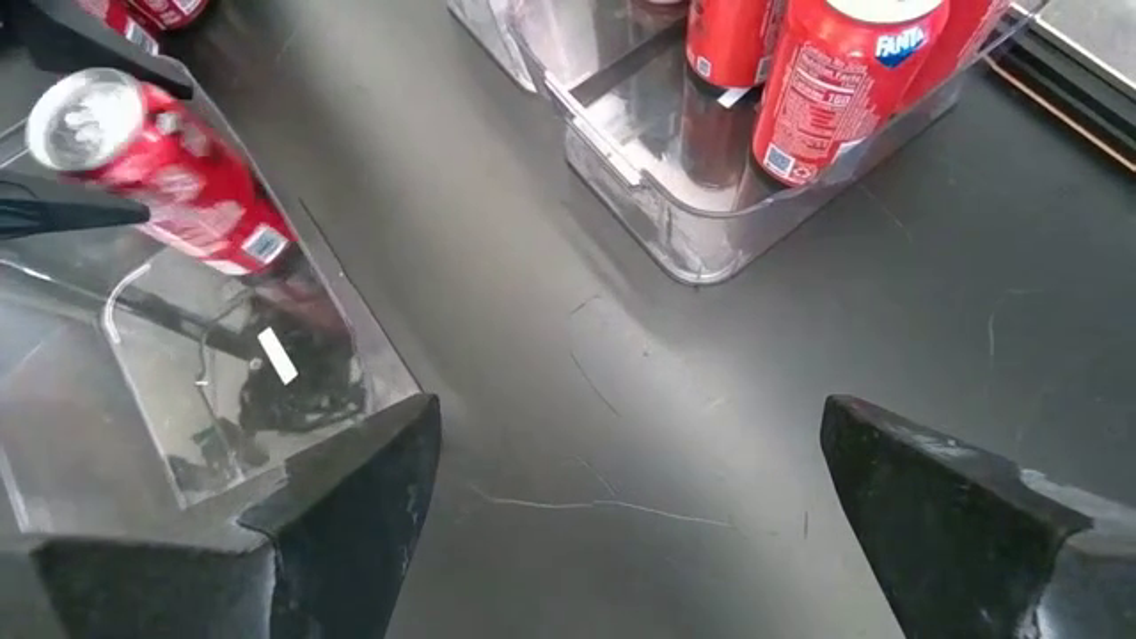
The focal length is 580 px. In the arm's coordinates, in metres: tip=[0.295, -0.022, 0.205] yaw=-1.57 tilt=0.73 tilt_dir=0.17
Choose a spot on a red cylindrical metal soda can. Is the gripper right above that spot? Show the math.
Red cylindrical metal soda can: pixel (116, 134)
Where the gripper would land: (659, 499)
Error right in the picture ~ -0.231 m
Error up in the picture ~ 0.150 m
Picture right, in the arm's axes = (cos(yaw), sin(yaw)) = (cos(-1.57), sin(-1.57)) = (0.001, -1.000)
Picture up, in the arm's axes = (-sin(yaw), cos(yaw)) = (1.000, 0.001)
Move = error right * picture right + error up * picture up = -0.231 * (0.001, -1.000) + 0.150 * (1.000, 0.001) = (0.150, 0.231) m
New position = tip + move = (0.295, -0.022) + (0.150, 0.231) = (0.445, 0.209) m
Length of the move = sqrt(0.150**2 + 0.231**2) = 0.275 m
Lined up (within 0.02 m)? 0.275 >= 0.02, so no
